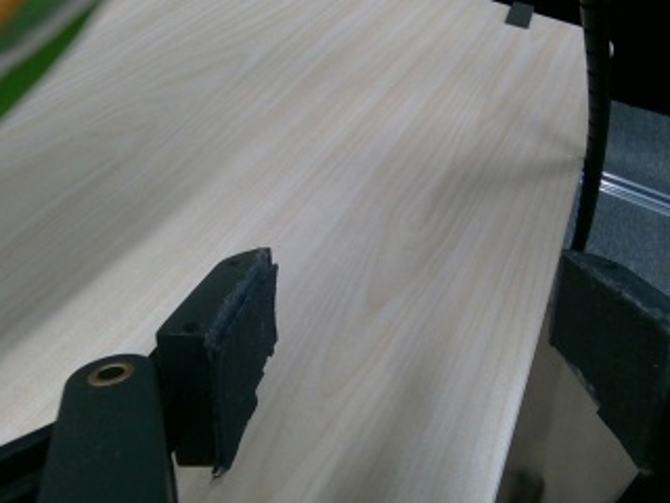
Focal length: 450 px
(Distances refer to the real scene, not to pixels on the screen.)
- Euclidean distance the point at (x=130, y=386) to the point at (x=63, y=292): 6 inches
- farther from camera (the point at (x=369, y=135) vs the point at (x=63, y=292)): The point at (x=369, y=135)
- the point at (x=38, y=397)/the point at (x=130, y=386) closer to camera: The point at (x=130, y=386)
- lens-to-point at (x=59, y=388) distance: 7 inches
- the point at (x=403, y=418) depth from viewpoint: 6 inches
